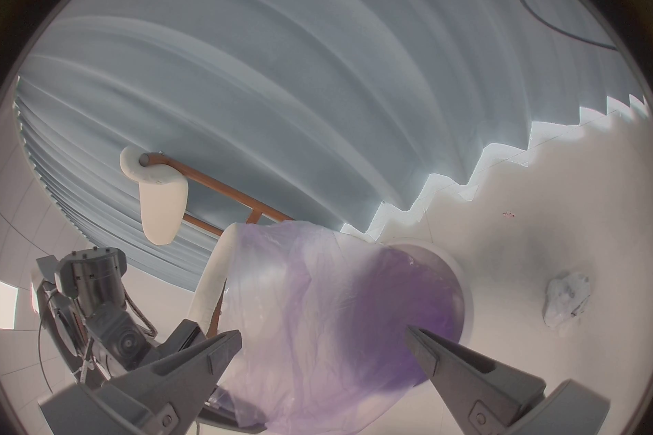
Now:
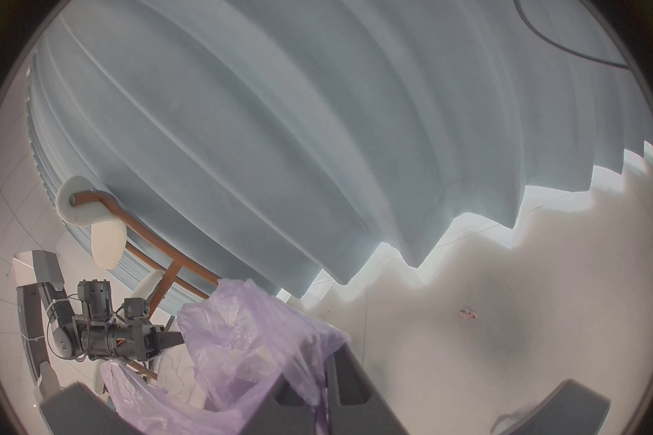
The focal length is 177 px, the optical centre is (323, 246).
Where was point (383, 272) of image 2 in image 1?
[437, 196]
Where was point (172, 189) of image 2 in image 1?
[250, 142]
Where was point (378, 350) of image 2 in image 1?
[449, 250]
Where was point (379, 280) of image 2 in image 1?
[435, 201]
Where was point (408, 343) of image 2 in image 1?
[470, 240]
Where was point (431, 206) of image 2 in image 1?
[470, 139]
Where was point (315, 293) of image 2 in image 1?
[377, 225]
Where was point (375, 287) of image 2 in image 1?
[433, 207]
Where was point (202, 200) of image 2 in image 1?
[281, 149]
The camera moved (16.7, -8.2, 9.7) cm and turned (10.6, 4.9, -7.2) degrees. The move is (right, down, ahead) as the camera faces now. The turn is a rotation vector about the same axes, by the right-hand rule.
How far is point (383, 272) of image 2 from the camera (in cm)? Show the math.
Match in image 1: (437, 196)
Lens distortion: too large to triangulate
Estimated depth ≈ 41.1 cm
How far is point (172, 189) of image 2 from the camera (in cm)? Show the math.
Match in image 1: (250, 142)
Lens distortion: too large to triangulate
Estimated depth ≈ 32.9 cm
